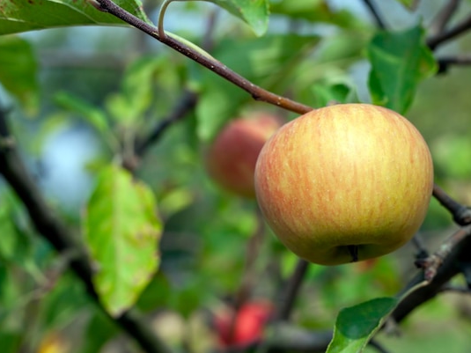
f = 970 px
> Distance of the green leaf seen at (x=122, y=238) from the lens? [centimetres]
Around 51.9 centimetres.
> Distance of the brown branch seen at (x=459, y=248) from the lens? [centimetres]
Around 38.4 centimetres.
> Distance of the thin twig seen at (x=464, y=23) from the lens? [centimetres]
Around 51.6 centimetres.
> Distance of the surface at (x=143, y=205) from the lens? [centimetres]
Around 53.8 centimetres.
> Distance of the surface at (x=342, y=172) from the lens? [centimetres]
Around 34.7 centimetres.
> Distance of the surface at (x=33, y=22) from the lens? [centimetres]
Around 36.4 centimetres.
